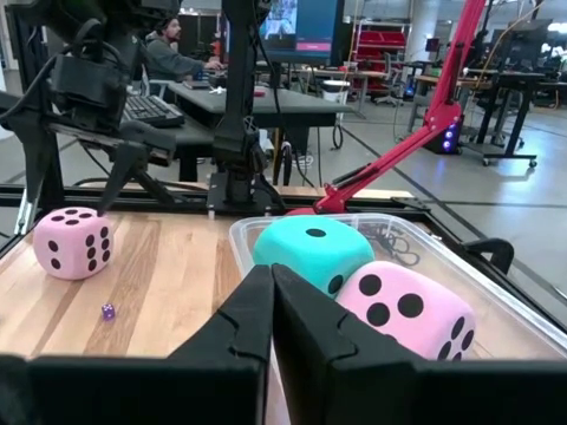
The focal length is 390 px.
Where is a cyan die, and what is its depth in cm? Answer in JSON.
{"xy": [308, 242], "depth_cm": 31.2}
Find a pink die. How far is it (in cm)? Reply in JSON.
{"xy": [414, 311], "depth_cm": 25.8}
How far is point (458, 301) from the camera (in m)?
0.259
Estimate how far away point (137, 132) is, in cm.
39.9
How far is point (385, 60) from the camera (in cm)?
518.5
